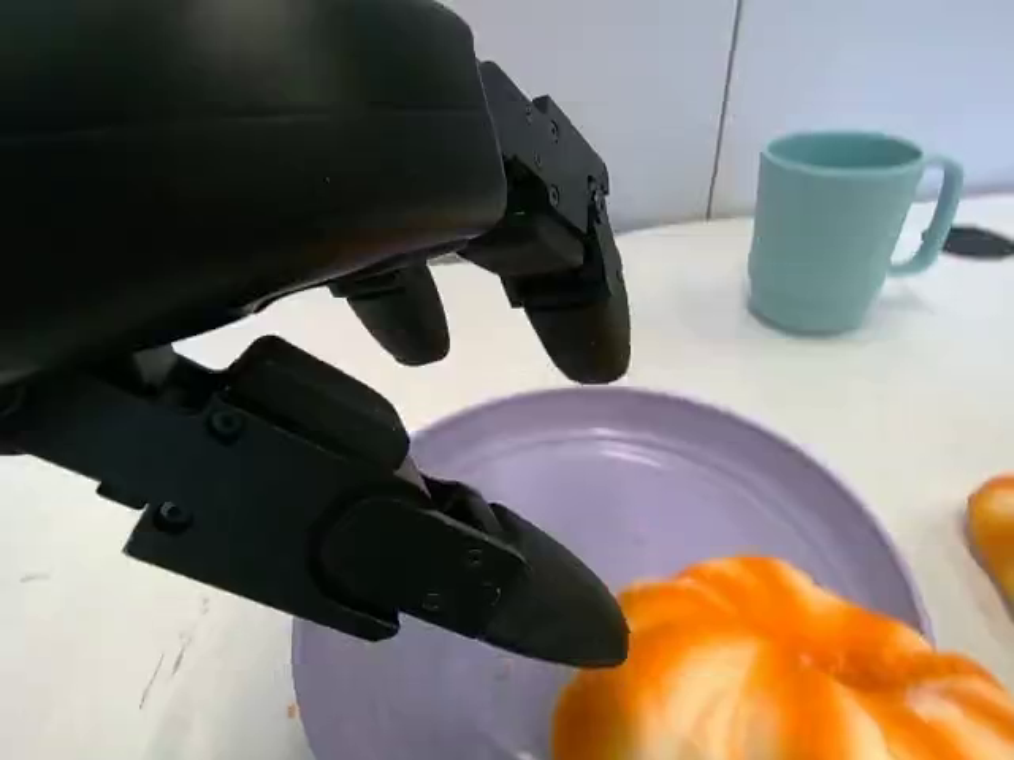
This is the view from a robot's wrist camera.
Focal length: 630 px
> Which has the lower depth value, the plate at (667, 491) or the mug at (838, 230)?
I'd say the plate.
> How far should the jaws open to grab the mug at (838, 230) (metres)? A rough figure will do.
0.11 metres, roughly.
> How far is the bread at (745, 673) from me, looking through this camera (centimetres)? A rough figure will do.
14 centimetres from the camera.
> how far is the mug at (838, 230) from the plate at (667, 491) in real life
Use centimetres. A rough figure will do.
Roughly 18 centimetres in a straight line.
